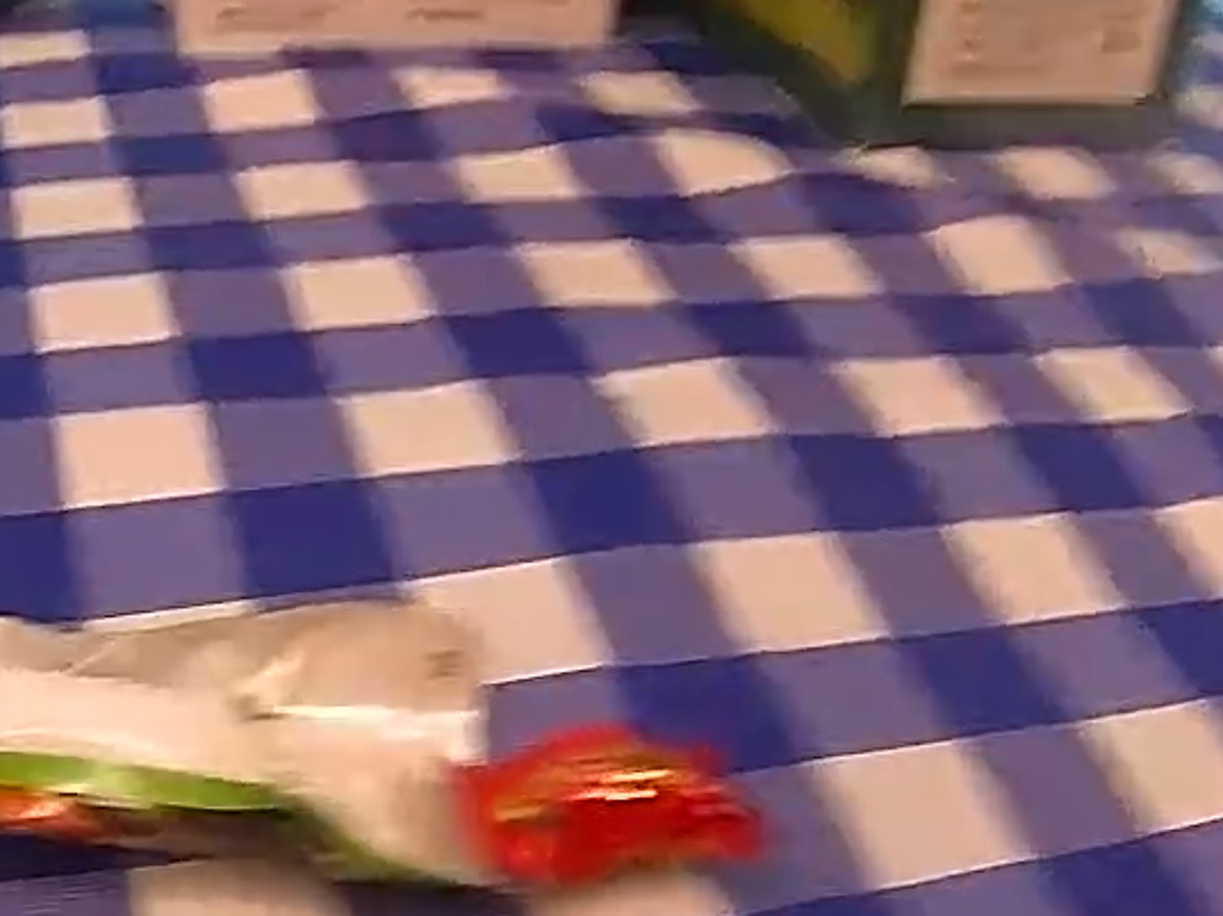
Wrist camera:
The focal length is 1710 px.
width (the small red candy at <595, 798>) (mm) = 23
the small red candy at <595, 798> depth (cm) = 24.2
